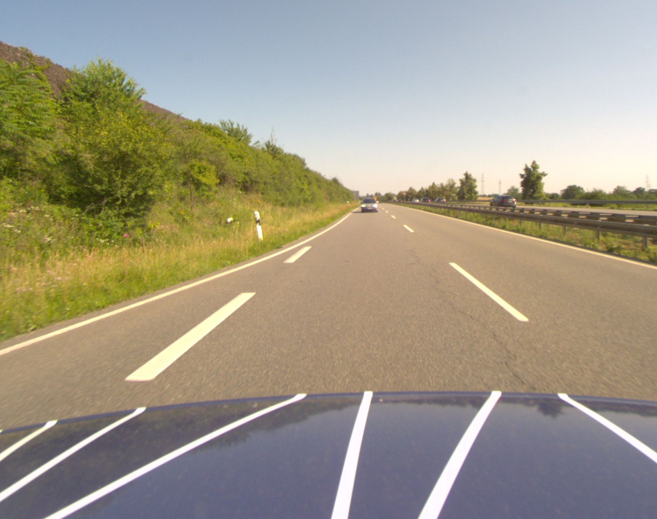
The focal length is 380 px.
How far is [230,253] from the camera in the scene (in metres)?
11.0

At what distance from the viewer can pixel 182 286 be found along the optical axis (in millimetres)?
8135

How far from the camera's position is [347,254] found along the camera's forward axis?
11.2 m

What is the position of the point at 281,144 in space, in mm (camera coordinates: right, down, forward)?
(-4821, -11918, 38468)

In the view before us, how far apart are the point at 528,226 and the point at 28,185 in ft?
61.9

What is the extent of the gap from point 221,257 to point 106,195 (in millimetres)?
4457

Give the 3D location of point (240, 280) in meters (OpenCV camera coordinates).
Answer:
(-1.82, 0.41, 8.45)

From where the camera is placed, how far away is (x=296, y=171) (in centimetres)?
3902

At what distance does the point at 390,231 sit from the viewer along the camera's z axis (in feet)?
59.2

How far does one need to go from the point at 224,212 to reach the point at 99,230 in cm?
768

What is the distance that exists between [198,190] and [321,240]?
8.49 metres

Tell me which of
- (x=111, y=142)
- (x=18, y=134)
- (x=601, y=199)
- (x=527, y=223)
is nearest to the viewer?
(x=18, y=134)

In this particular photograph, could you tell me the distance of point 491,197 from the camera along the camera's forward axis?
61.7 meters

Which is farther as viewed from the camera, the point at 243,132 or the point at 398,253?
the point at 243,132

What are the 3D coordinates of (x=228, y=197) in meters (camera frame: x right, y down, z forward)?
(-5.36, -3.44, 21.03)

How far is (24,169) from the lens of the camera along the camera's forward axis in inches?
468

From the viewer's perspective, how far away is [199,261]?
9717 mm

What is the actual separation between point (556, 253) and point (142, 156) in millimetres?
12014

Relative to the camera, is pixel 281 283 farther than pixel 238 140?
No

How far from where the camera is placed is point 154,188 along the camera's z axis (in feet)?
39.4

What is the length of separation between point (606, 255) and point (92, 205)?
15849mm

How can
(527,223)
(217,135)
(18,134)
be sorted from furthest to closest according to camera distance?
(217,135) → (527,223) → (18,134)
